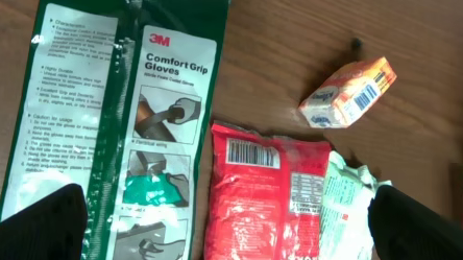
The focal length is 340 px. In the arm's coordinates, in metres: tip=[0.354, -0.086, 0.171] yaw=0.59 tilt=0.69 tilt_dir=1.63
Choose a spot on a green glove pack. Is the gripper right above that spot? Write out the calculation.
Green glove pack: pixel (129, 29)
Spot straight below the gripper: (135, 156)
Offset right in the picture ≈ -0.008 m
Offset up in the picture ≈ 0.094 m
Picture right, in the arm's axes = (cos(yaw), sin(yaw)) = (cos(0.59), sin(0.59)) = (0.831, 0.556)
Picture up, in the arm's axes = (-sin(yaw), cos(yaw)) = (-0.556, 0.831)
Move = offset right × picture right + offset up × picture up = -0.008 × (0.831, 0.556) + 0.094 × (-0.556, 0.831) = (-0.059, 0.074) m
Target = tip + move = (0.354, -0.086) + (-0.059, 0.074) = (0.295, -0.012) m
Distance to move = √((-0.059)² + 0.074²) = 0.095 m
Lined up (within 0.02 m)? 0.095 ≥ 0.02, so no
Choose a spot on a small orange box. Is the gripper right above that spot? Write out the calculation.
Small orange box: pixel (354, 88)
Spot straight below the gripper: (135, 156)
Offset right in the picture ≈ 0.169 m
Offset up in the picture ≈ 0.055 m
Picture right, in the arm's axes = (cos(yaw), sin(yaw)) = (cos(0.59), sin(0.59)) = (0.831, 0.556)
Picture up, in the arm's axes = (-sin(yaw), cos(yaw)) = (-0.556, 0.831)
Move = offset right × picture right + offset up × picture up = 0.169 × (0.831, 0.556) + 0.055 × (-0.556, 0.831) = (0.110, 0.140) m
Target = tip + move = (0.354, -0.086) + (0.110, 0.140) = (0.464, 0.054) m
Distance to move = √(0.110² + 0.140²) = 0.178 m
Lined up (within 0.02 m)? 0.178 ≥ 0.02, so no
